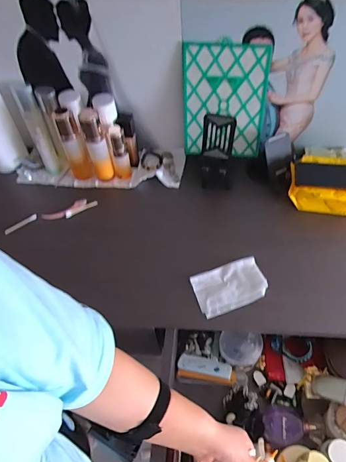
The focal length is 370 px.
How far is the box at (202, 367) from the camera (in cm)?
72.8
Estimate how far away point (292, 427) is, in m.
0.652
